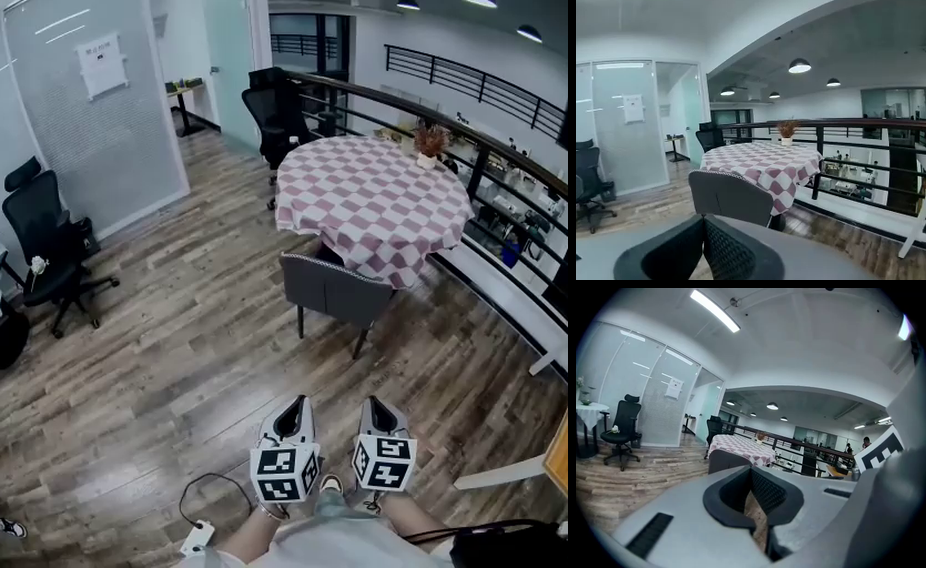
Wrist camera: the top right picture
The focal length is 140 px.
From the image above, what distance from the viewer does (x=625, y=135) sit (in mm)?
1628

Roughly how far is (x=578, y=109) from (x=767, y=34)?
3017mm

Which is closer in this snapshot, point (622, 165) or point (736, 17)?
point (622, 165)

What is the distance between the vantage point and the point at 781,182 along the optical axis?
2.646ft

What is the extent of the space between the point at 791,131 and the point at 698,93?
213.0 cm

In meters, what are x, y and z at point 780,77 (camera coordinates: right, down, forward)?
(1.587, -3.048, 6.888)

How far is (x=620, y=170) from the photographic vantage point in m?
1.57

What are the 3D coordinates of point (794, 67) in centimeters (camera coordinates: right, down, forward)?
(108.5, -165.7, 317.8)

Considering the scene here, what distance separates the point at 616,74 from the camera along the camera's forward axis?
4.791ft

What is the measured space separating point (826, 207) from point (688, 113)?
3.24 m

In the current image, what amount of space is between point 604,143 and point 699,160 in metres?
2.09

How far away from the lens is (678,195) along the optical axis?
1.80m

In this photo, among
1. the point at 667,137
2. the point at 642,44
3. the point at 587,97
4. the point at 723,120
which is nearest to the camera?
the point at 587,97

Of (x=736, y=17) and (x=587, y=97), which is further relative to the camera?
(x=736, y=17)

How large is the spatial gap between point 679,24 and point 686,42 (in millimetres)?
462

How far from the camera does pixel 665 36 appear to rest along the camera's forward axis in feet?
6.58

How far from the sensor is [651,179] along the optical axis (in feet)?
6.45

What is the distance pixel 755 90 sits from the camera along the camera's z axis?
243.46 inches

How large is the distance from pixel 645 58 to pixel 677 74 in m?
0.97

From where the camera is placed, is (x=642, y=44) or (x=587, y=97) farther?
(x=642, y=44)

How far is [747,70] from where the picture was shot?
5.86m

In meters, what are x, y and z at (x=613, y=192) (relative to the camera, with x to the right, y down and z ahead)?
(-2.083, 0.857, 1.380)

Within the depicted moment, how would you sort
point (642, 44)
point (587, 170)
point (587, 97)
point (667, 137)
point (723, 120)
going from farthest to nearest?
point (723, 120) → point (667, 137) → point (642, 44) → point (587, 97) → point (587, 170)
